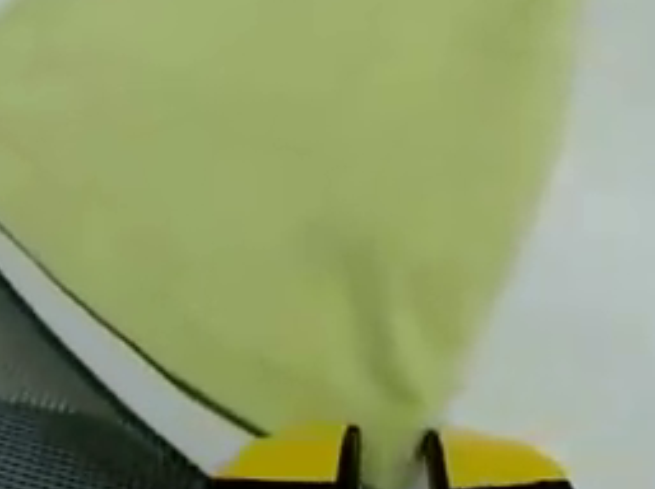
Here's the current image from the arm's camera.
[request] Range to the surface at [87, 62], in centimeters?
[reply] 22.9
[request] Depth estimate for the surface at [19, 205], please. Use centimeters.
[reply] 20.9
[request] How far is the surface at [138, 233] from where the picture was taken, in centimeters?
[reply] 17.6
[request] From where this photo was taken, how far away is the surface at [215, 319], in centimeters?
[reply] 15.3
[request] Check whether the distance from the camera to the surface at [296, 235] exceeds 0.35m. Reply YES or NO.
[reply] NO
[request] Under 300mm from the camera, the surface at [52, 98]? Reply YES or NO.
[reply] YES
